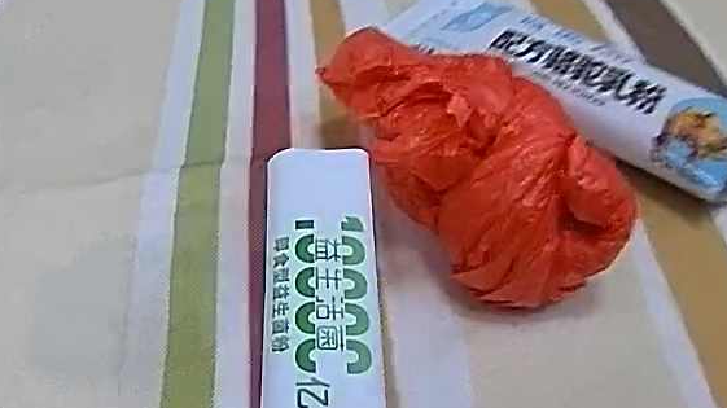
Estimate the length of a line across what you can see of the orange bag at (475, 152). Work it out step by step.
Real size ≈ 4.3 cm
Edge pixels: (403, 209), (548, 96)
Apparent size = √((548 - 403)² + (209 - 96)²) = 184 px
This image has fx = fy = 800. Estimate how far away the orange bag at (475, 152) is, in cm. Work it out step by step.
Distance from the camera = focal length · real size / apparent size = 800 · 4.3 / 184 = 18.7 cm
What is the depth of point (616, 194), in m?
0.17
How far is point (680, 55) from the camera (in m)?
0.28
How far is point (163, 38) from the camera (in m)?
0.28
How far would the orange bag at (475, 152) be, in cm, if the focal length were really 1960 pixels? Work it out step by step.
Distance from the camera = focal length · real size / apparent size = 1960 · 4.3 / 184 = 45.8 cm
